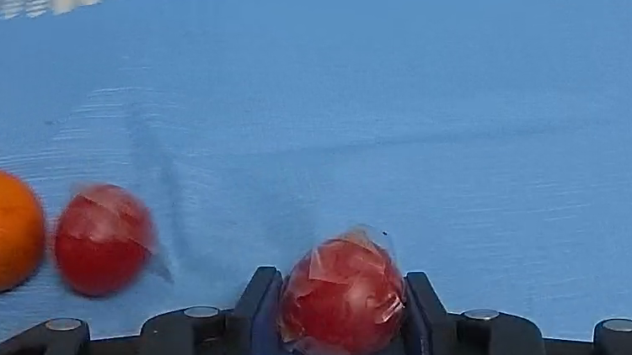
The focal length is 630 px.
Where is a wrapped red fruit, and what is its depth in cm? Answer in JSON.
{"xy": [342, 304], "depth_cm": 12.4}
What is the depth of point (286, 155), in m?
0.208
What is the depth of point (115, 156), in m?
0.202
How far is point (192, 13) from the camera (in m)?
0.273
